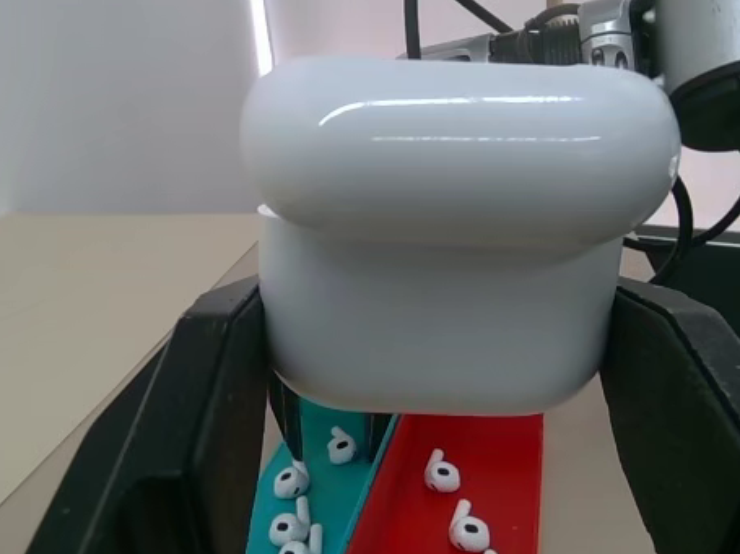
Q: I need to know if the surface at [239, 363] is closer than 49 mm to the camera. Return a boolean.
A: false
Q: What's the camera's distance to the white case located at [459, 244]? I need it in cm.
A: ~8 cm
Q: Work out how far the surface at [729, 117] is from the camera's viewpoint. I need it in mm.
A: ~253 mm
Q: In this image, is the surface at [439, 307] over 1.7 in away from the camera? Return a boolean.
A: true
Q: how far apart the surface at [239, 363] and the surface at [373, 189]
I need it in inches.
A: ~1 in
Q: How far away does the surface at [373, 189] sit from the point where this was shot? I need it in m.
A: ~0.07 m
